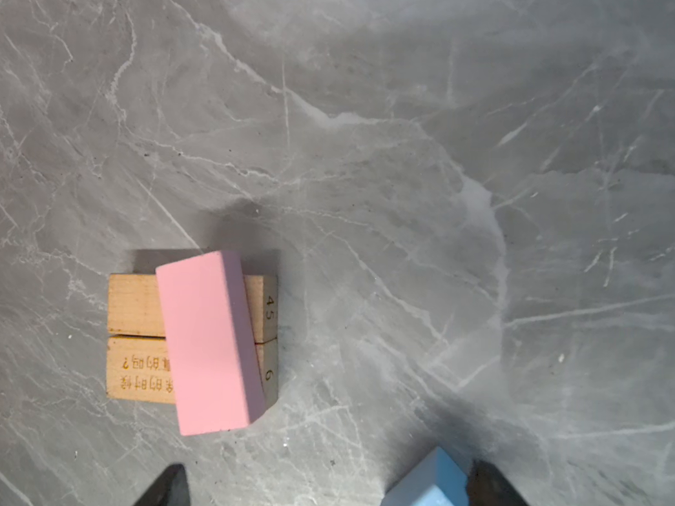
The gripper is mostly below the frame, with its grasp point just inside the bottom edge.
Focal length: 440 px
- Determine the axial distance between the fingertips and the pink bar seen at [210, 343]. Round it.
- 7 centimetres
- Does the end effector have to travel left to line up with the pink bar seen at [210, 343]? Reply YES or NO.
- YES
